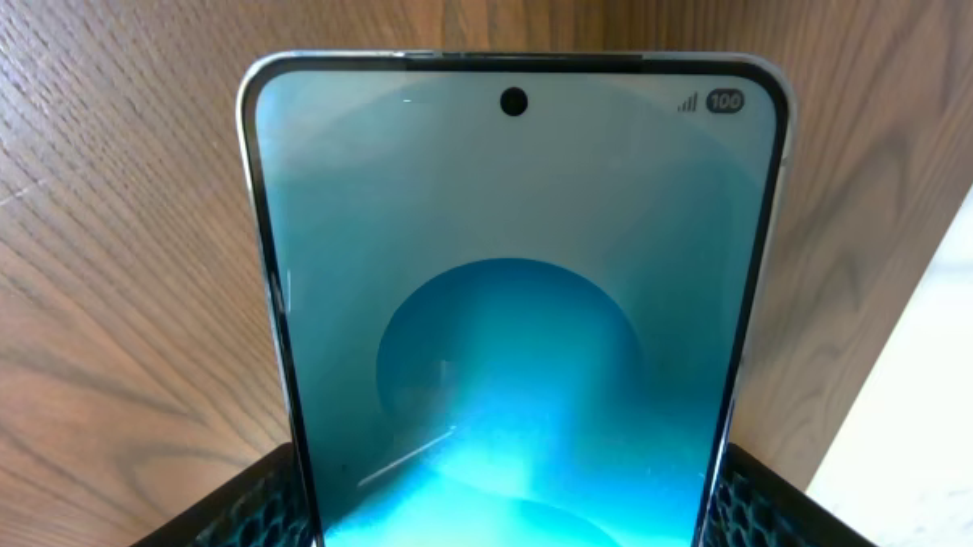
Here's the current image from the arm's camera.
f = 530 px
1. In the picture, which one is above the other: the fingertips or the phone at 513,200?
The phone at 513,200 appears above the fingertips in the picture.
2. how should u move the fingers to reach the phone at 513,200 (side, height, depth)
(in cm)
Approximately 0.3 cm right, 5.2 cm up and 0.2 cm back.
